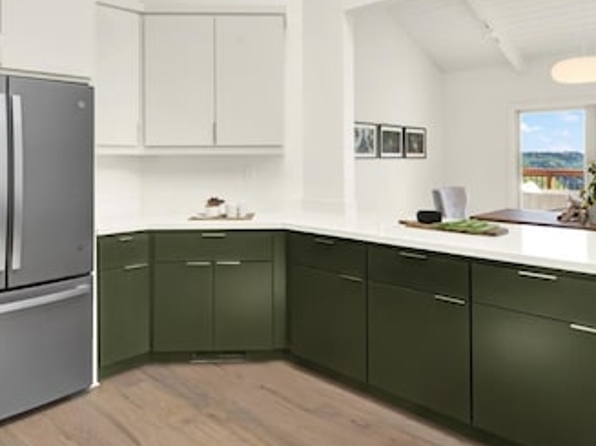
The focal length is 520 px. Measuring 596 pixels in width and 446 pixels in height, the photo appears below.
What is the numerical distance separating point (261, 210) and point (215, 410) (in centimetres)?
155

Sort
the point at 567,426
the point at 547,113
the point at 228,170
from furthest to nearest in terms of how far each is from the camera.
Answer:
the point at 547,113 > the point at 228,170 > the point at 567,426

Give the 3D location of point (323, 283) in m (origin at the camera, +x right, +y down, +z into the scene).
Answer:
(0.15, 0.34, 3.11)

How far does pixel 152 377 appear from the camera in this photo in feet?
10.7

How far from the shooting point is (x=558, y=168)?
6.72 m

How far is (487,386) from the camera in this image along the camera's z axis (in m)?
2.39

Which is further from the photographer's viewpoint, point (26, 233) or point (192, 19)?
point (192, 19)

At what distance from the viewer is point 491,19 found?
5.76 m

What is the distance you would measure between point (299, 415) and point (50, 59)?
2.29 m

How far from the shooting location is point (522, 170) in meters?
7.00

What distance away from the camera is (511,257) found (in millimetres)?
2217

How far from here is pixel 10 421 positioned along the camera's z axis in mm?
2774

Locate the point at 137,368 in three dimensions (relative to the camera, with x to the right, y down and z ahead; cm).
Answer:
(-100, 89, 338)

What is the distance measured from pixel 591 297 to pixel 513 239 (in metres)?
0.60

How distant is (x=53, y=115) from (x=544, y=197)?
245 inches

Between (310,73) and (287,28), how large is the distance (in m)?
0.40

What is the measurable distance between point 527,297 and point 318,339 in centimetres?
135

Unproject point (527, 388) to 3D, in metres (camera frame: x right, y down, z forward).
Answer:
(0.97, 0.68, 2.26)

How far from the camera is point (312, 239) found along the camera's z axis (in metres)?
3.14

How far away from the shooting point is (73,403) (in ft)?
9.71

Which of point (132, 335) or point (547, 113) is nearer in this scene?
point (132, 335)

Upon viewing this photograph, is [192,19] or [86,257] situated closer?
[86,257]

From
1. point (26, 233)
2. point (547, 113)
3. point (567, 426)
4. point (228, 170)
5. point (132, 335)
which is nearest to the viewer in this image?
point (567, 426)
